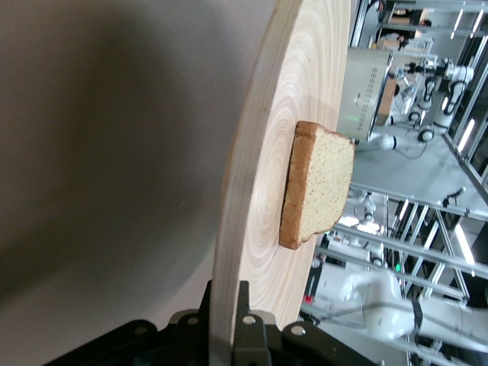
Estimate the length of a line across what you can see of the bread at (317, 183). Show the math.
Physical span ~ 9.5 cm
Edge pixels: (307, 240), (327, 130)
Span in the image = sqrt((327 - 307)**2 + (240 - 130)**2) = 112 px
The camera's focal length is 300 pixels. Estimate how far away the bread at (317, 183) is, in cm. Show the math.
Depth = focal length * physical span / span in the image = 300 * 9.5 / 112 = 25.4 cm
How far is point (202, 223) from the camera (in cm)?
37.1
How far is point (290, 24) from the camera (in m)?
0.109
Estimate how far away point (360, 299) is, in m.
0.872
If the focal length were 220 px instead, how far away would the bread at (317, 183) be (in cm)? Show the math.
Depth = focal length * physical span / span in the image = 220 * 9.5 / 112 = 18.7 cm
